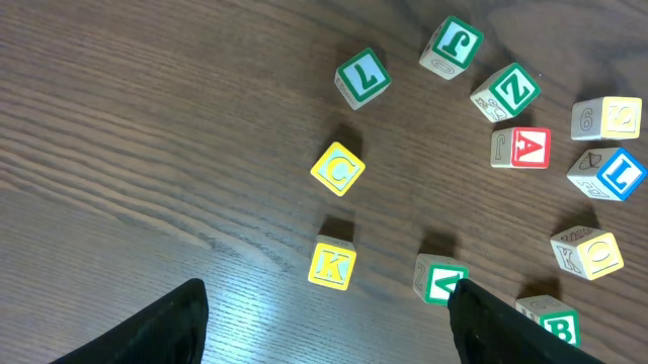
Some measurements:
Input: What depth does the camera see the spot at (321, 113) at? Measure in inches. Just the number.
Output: 10.5
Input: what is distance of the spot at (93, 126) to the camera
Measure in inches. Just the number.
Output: 10.3
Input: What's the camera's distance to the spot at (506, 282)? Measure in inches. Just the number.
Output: 10.9
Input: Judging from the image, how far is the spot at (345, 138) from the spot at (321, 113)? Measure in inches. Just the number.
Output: 1.1
